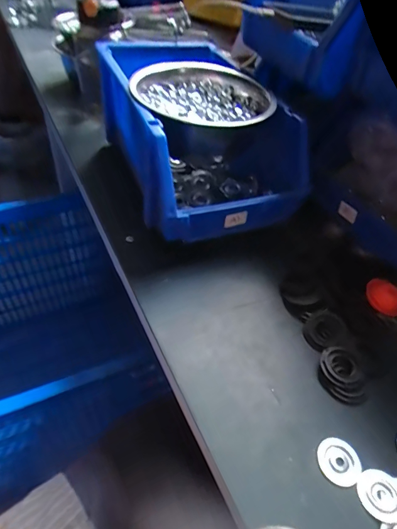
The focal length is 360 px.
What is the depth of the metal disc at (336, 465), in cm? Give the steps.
Opposite edges: (339, 438), (339, 487)
Actual size ≈ 4.1 cm
Apparent size = 487 - 438 = 49 px
Distance from the camera = focal length × actual size / apparent size = 360 × 4.1 / 49 = 30.1 cm
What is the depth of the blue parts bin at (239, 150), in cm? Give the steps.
Opposite edges: (108, 139), (308, 139)
Actual size ≈ 27.6 cm
Apparent size = 308 - 108 = 200 px
Distance from the camera = focal length × actual size / apparent size = 360 × 27.6 / 200 = 49.7 cm
